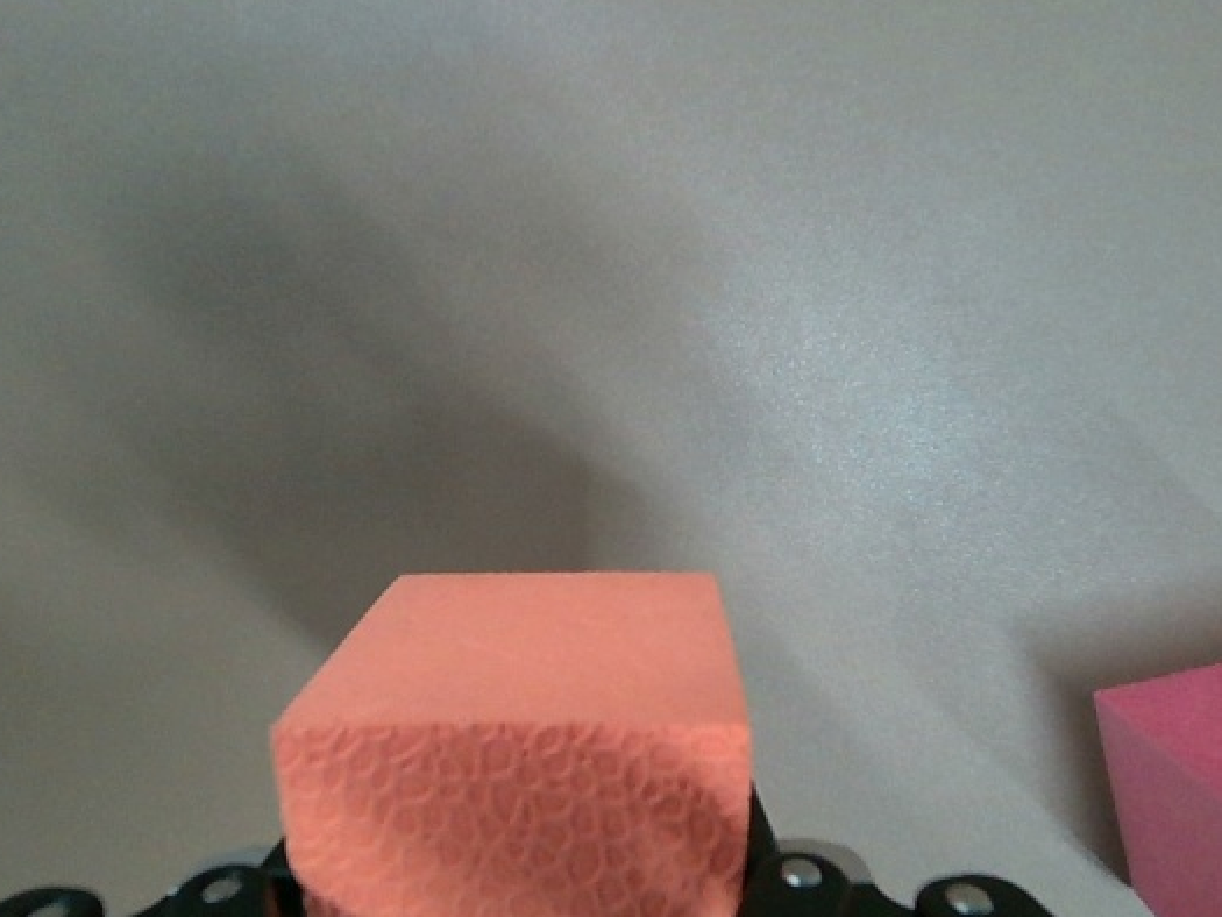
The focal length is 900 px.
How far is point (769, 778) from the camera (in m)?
0.23
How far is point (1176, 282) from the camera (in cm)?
20.8
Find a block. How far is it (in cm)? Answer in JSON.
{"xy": [513, 764], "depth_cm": 10.6}
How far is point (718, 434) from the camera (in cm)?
21.8
